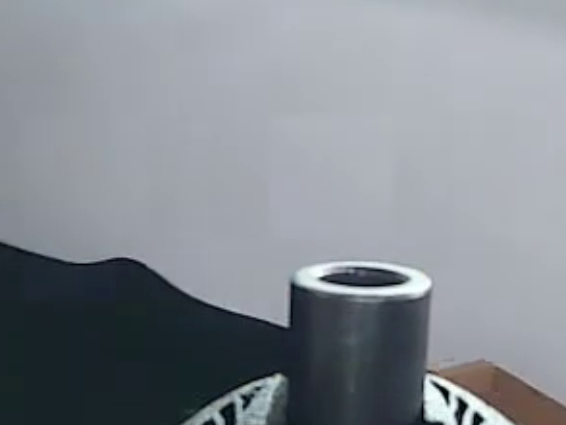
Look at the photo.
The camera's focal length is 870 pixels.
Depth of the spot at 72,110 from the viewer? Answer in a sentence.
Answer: The spot at 72,110 has a depth from the camera of 22.7 inches.
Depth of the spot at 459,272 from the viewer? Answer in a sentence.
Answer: The spot at 459,272 has a depth from the camera of 19.5 inches.
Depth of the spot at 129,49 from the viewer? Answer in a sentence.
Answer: The spot at 129,49 has a depth from the camera of 21.6 inches.
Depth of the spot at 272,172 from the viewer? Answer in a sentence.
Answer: The spot at 272,172 has a depth from the camera of 20.8 inches.
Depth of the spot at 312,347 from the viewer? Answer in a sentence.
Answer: The spot at 312,347 has a depth from the camera of 4.8 inches.
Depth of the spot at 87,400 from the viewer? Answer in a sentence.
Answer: The spot at 87,400 has a depth from the camera of 18.6 inches.
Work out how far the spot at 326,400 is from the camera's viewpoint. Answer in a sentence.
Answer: The camera sees the spot at 326,400 at a depth of 4.8 inches.
